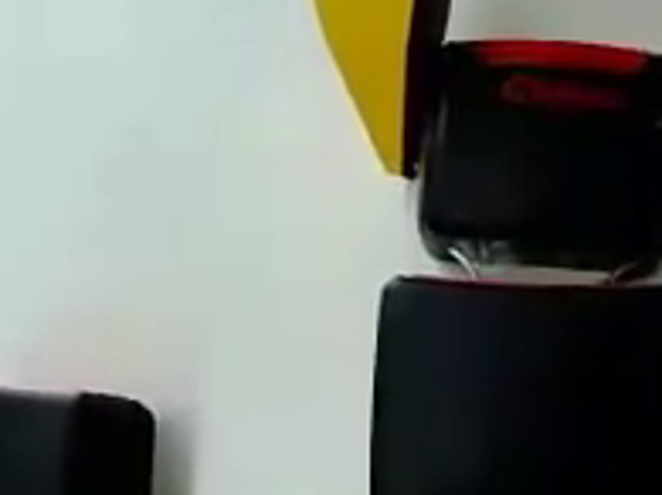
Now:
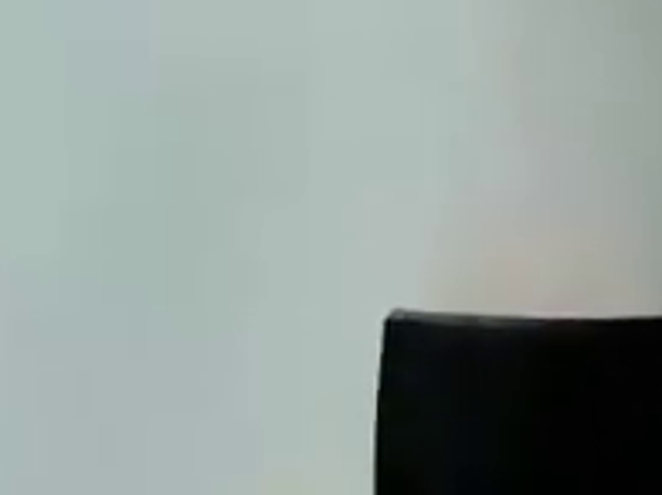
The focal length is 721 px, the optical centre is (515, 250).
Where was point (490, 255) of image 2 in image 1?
[80, 299]
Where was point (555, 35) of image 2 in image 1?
[175, 96]
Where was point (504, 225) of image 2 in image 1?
[95, 272]
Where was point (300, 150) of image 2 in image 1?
out of view
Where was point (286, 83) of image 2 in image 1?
out of view
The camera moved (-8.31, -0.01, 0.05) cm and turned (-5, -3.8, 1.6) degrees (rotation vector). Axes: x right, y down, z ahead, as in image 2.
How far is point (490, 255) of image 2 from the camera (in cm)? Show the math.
Match in image 1: (80, 299)
Lens distortion: too large to triangulate
Estimated depth ~ 14.7 cm
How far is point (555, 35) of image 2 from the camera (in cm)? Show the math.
Match in image 1: (175, 96)
Lens distortion: too large to triangulate
Estimated depth ~ 16.1 cm
